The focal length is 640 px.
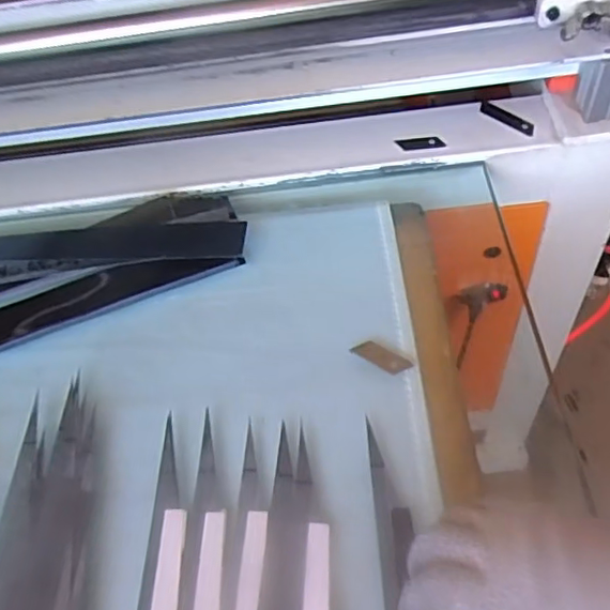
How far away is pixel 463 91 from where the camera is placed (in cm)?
62.3

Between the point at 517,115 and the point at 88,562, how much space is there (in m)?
0.568

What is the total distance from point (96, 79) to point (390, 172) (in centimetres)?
28.8

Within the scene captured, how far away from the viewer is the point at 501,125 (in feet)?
2.108

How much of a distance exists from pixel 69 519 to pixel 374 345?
0.264 m

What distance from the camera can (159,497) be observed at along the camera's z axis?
18.46 inches

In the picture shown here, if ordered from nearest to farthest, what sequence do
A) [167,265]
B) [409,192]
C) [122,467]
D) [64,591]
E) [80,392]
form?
[64,591], [122,467], [80,392], [167,265], [409,192]

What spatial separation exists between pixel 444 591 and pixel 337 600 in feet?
0.311

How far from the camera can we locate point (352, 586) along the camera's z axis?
16.47 inches

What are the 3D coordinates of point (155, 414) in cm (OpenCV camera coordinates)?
(-11.9, 8.8, 50.8)

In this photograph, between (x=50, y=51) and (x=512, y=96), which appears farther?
(x=512, y=96)

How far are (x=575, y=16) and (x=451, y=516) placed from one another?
1.261 feet

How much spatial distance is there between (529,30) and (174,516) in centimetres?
46.6

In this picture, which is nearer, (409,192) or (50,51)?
(50,51)

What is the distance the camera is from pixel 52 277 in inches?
23.66

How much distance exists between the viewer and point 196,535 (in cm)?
44.5

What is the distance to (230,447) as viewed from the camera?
47.8 centimetres

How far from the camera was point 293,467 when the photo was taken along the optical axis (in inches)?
18.29

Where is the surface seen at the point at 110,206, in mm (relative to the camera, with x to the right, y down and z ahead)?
(-202, -103, 661)

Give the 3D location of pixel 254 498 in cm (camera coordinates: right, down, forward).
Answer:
(-3.6, 13.7, 45.2)

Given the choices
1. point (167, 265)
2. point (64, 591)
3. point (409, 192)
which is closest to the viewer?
point (64, 591)

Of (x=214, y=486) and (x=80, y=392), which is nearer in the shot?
(x=214, y=486)

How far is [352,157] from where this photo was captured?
2.106 ft
